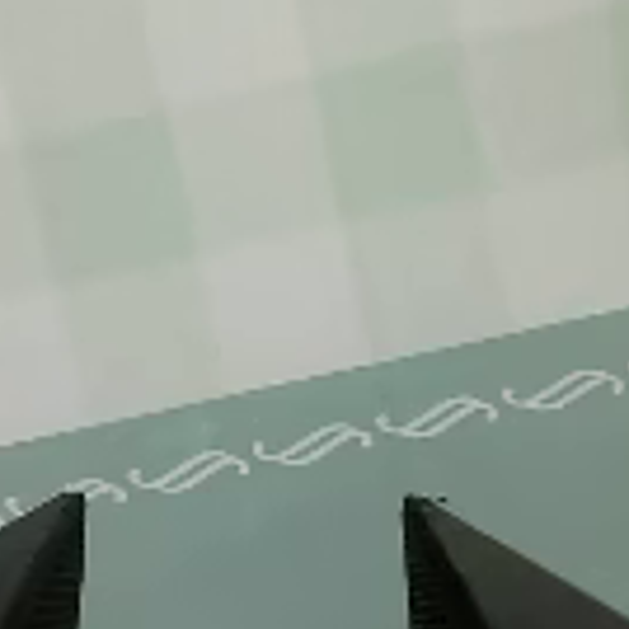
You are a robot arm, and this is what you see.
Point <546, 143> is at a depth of 304 mm.
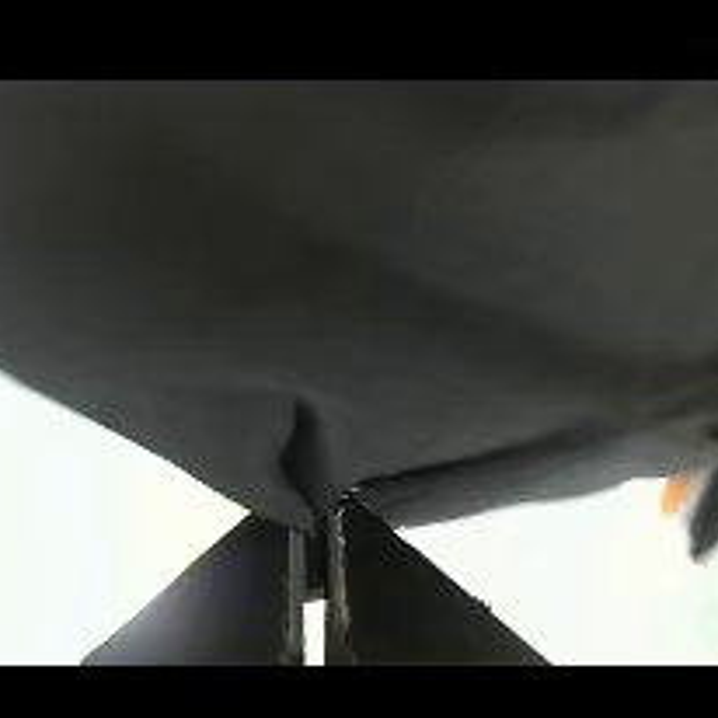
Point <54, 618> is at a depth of 253 mm.
